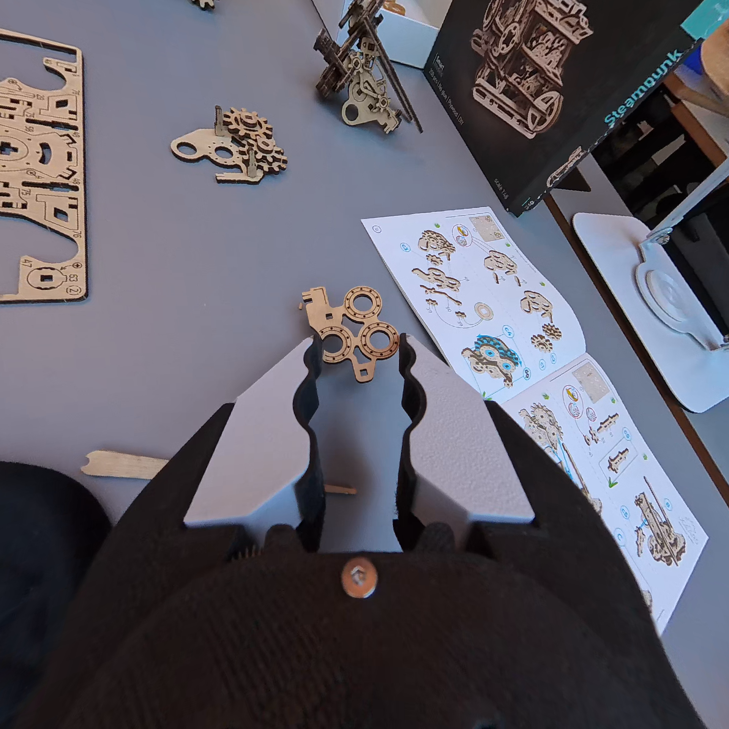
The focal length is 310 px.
1. distance point [647, 421] and point [257, 407]
[centimetres]
Roughly 30.5 cm
2. Of the two, point [647, 421] and point [628, 631], which is closest to the camera?
Point [628, 631]
3. Check whether the distance from the camera to point [257, 407] is below 5 cm. Return a boolean.
False
4. What's the camera's distance to point [0, 183], in centimetres?
Roughly 13.4 cm
5. If I'm looking through this camera, how far away is point [678, 214], in centimetres?
Roughly 31.4 cm
6. Which of point [136, 177] and point [17, 380] is the camera farther from?
Point [136, 177]
7. Could you work out the distance between point [628, 631] and point [17, 380], in centimetres?
Roughly 18.6 cm
8. Can you measure point [678, 214] to point [136, 177], in centimetres?
Roughly 47.1 cm
